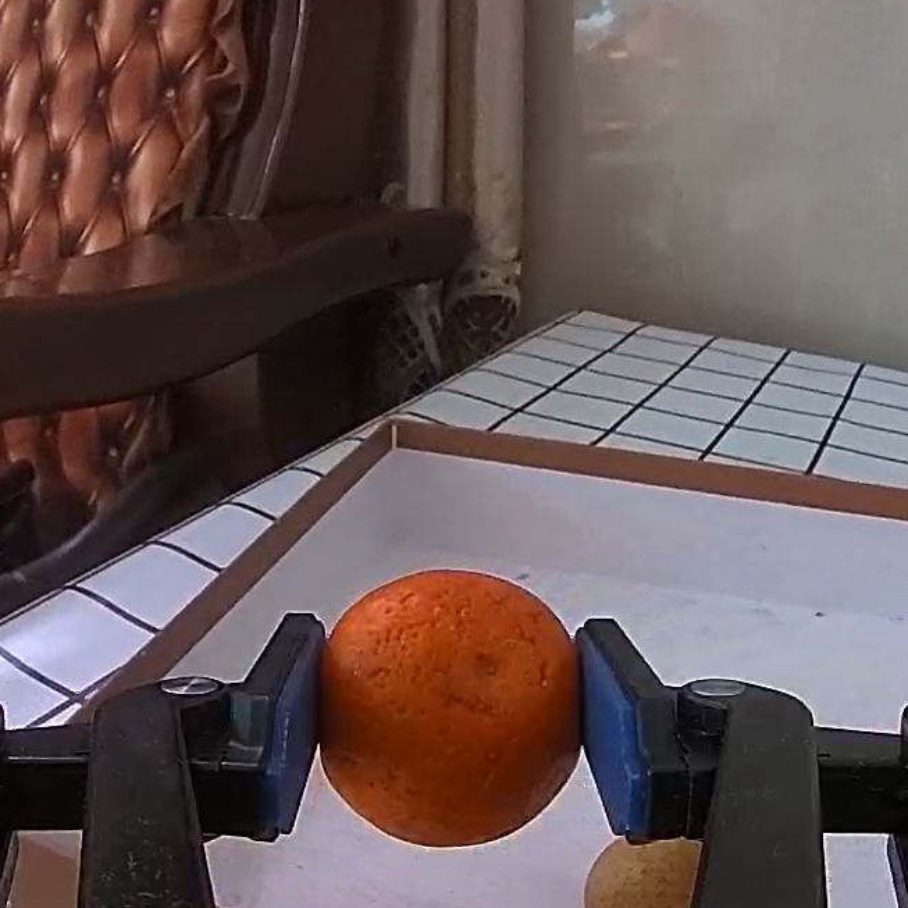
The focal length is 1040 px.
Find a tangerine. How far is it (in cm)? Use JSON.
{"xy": [449, 677], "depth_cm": 12.8}
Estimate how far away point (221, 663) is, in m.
0.240
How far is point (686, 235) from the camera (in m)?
0.672
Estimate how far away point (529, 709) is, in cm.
12.8
